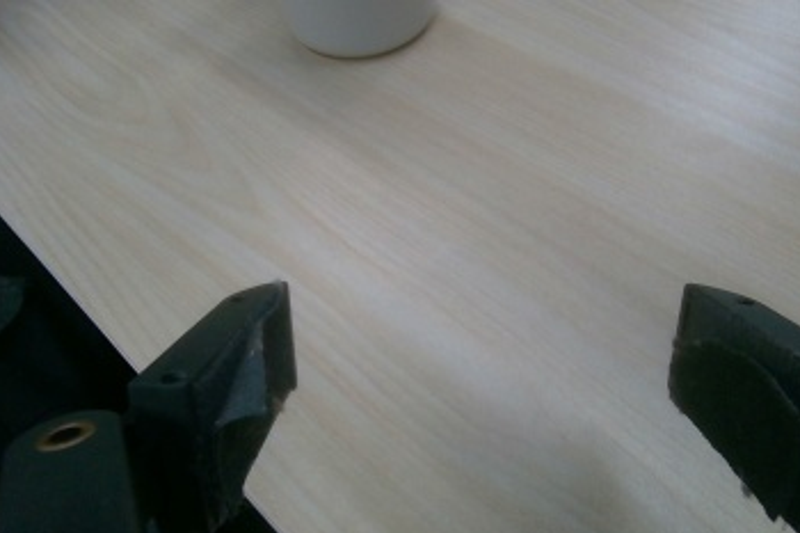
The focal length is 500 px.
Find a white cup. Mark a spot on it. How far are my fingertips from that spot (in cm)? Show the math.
Where the fingertips would meet: at (475, 303), depth ≈ 11.2 cm
White cup: at (344, 28), depth ≈ 20.4 cm
Ahead = object depth - fingertip depth = 20.4 - 11.2 = 9.2 cm
Right of the fingertips ≈ -4.7 cm
Down from the fingertips ≈ -10.8 cm
Straight-line distance = √(ahead² + right² + down²) = √(9.2² + (-4.7)² + (-10.8)²) = 14.9 cm
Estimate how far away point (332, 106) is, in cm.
20.5
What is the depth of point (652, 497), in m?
0.12
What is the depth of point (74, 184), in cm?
19.3
